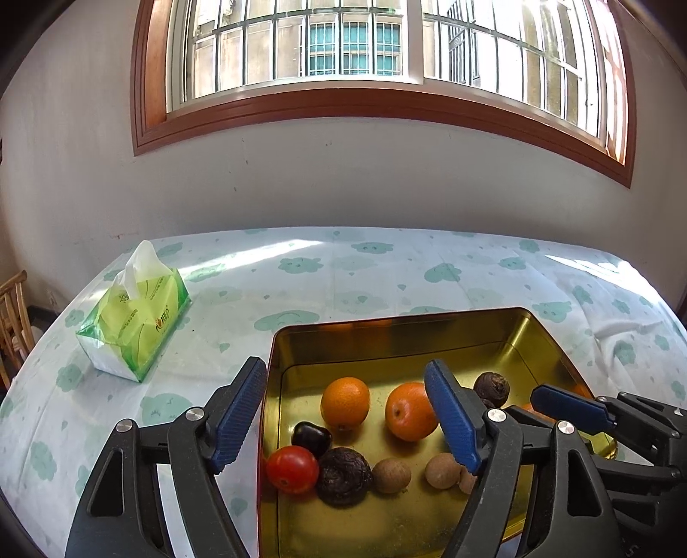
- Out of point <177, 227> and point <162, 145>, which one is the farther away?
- Point <177, 227>
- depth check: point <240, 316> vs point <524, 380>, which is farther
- Point <240, 316>
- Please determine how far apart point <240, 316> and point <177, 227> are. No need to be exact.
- 53 centimetres
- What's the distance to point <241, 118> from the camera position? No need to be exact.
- 47 centimetres
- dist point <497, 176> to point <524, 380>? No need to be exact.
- 50 centimetres
